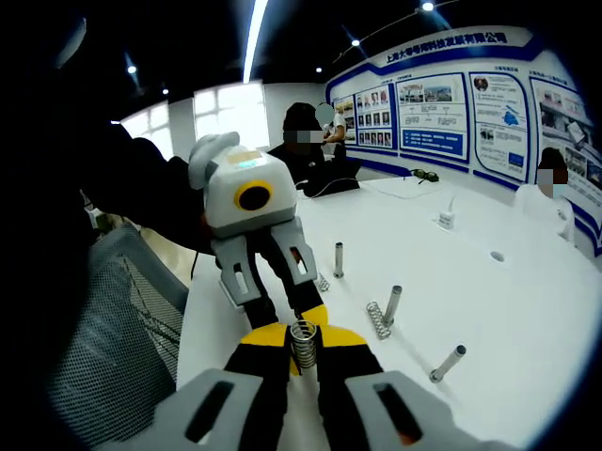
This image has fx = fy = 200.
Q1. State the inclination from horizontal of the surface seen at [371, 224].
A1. 0°

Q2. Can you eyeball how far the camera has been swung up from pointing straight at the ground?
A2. 66°

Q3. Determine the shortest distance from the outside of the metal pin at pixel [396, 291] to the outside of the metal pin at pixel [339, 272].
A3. 10 cm

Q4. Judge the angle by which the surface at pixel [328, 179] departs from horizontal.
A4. 85°

